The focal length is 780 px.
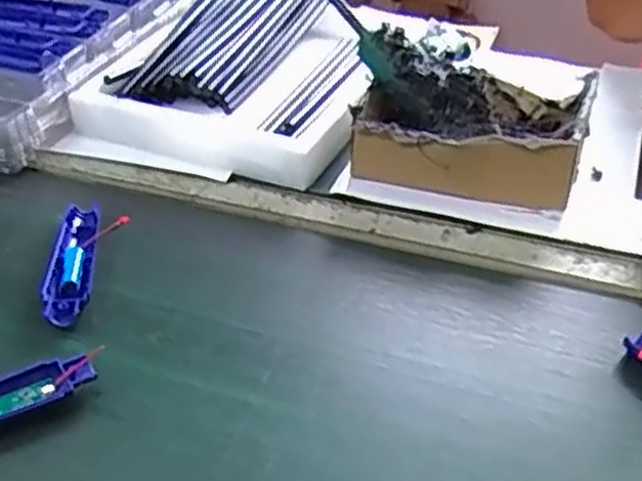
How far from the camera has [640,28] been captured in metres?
0.972

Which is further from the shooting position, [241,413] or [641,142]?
[641,142]

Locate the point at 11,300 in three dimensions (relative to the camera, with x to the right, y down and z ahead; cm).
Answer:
(-26.3, 5.0, 63.4)

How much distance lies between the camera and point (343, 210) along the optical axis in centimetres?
77.2

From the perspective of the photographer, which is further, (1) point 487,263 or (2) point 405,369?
(1) point 487,263

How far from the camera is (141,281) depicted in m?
0.651

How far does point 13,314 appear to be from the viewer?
62.3 centimetres

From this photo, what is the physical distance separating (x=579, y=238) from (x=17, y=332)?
504 mm

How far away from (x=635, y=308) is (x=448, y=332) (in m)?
0.167

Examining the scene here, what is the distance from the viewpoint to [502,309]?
67.2 cm

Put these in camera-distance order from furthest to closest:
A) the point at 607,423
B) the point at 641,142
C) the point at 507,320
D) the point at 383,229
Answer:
1. the point at 641,142
2. the point at 383,229
3. the point at 507,320
4. the point at 607,423

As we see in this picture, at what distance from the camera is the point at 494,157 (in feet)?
2.458

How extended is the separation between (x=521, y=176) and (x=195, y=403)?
1.246 feet

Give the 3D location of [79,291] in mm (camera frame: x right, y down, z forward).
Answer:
(-204, 42, 637)

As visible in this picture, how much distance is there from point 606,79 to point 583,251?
14.23 inches

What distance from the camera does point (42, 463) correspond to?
51.3 centimetres

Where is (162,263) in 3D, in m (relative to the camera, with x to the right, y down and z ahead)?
(-0.141, 0.020, 0.680)

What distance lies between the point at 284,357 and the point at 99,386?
14.3 centimetres

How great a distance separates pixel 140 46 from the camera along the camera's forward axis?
968mm

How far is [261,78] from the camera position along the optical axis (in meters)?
0.929

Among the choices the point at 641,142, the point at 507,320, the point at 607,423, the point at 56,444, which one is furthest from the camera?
the point at 641,142

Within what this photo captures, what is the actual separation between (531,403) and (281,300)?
211 mm

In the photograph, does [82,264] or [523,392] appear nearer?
[523,392]
